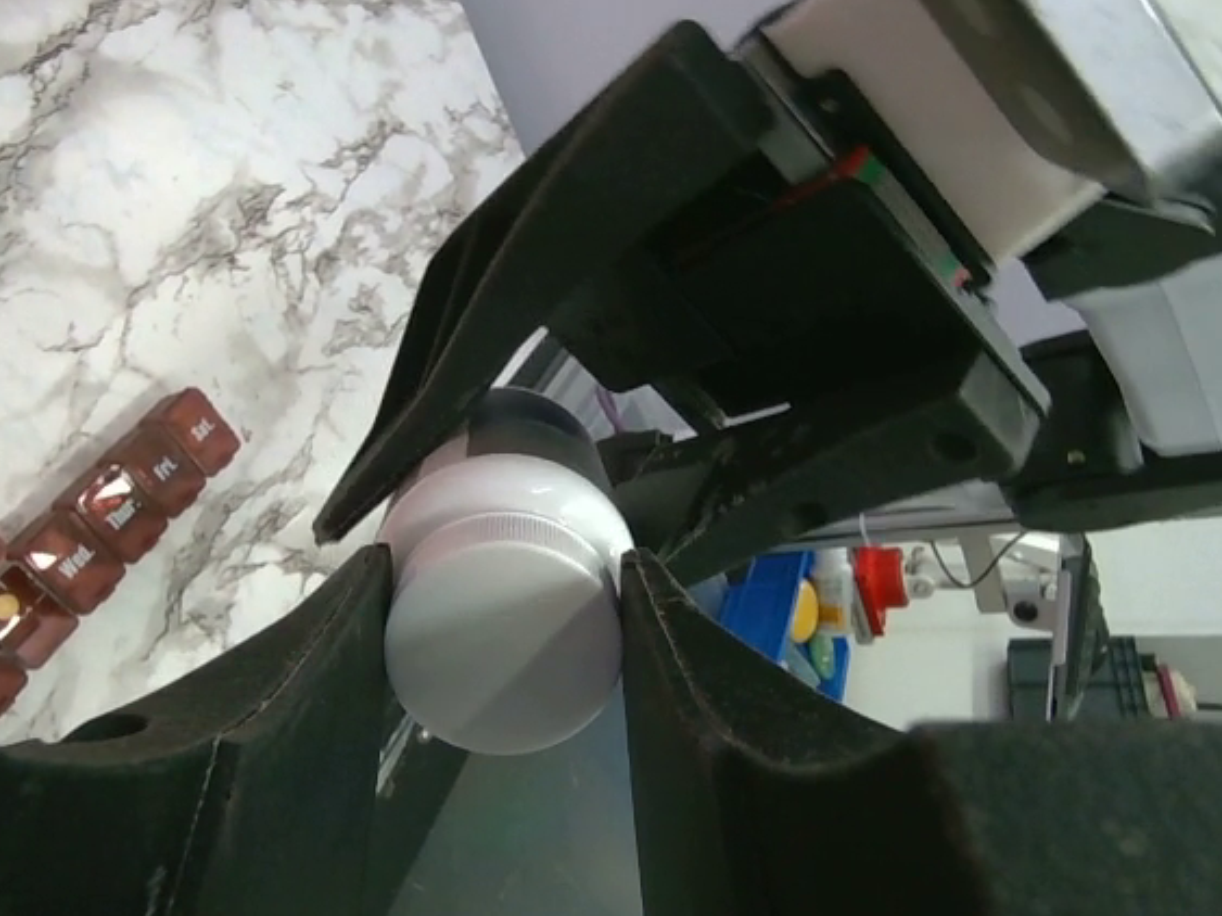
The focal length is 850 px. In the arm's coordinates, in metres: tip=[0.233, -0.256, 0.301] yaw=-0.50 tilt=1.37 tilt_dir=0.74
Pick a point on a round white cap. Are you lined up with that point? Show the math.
Round white cap: at (502, 606)
Going straight down, the gripper lands at: (507, 560)
Gap right in the picture ≈ -0.009 m
Gap up in the picture ≈ -0.010 m
Picture right, in the arm's axes = (cos(yaw), sin(yaw)) = (cos(-0.50), sin(-0.50)) = (0.878, -0.479)
Picture up, in the arm's axes = (-sin(yaw), cos(yaw)) = (0.479, 0.878)
Move = gap right × picture right + gap up × picture up = -0.009 × (0.878, -0.479) + (-0.010) × (0.479, 0.878) = (-0.013, -0.004) m
Goal = tip + move = (0.233, -0.256) + (-0.013, -0.004) = (0.220, -0.260) m
Length of the move = √((-0.013)² + (-0.004)²) = 0.014 m
Lined up (within 0.02 m)? 0.014 < 0.02, so yes
